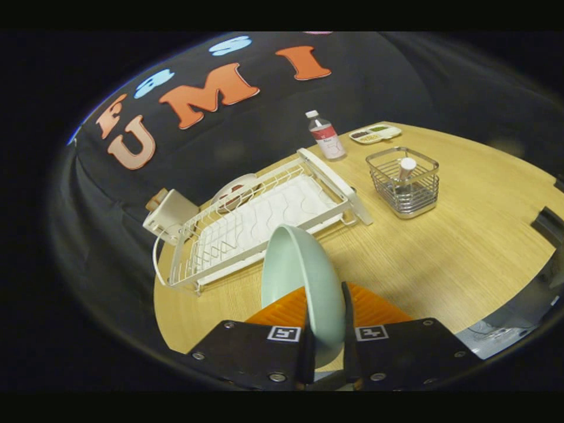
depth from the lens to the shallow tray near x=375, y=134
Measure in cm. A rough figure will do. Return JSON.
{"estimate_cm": 52}
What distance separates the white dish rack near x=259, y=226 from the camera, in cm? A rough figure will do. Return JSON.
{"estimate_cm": 46}
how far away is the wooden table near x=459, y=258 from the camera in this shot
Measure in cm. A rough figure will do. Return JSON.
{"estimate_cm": 18}
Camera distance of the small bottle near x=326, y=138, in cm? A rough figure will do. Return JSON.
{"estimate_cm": 45}
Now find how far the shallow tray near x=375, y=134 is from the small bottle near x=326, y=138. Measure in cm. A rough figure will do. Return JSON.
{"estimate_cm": 20}
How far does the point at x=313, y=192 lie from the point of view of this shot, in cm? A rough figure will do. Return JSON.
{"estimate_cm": 46}
